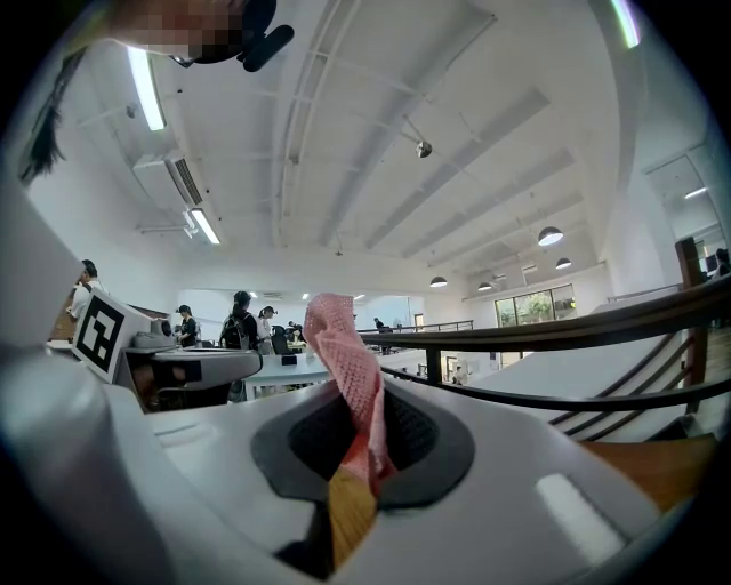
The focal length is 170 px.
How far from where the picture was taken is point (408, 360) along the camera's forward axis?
5.657 meters

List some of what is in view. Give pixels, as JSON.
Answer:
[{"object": "pink cloth", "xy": [351, 377]}]

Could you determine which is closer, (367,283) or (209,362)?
(209,362)

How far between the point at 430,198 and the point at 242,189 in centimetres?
374.3

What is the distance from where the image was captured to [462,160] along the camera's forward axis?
247.5cm

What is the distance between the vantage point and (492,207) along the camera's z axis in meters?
3.345

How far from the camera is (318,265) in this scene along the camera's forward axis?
4.979m

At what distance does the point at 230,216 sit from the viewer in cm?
307.7

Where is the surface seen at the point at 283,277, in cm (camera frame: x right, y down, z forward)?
(-223.1, -45.6, 457.8)

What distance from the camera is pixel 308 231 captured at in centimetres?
431.5

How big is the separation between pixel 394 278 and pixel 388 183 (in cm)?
330.7

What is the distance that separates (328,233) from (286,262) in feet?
4.712

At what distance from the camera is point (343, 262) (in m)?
5.286

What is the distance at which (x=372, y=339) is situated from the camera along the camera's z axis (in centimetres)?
122.4

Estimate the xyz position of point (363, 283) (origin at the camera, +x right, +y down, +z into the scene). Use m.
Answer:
(-0.004, -0.302, 5.504)

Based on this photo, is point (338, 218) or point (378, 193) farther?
point (338, 218)

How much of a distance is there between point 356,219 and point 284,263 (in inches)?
91.17

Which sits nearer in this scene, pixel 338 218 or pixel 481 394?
pixel 481 394
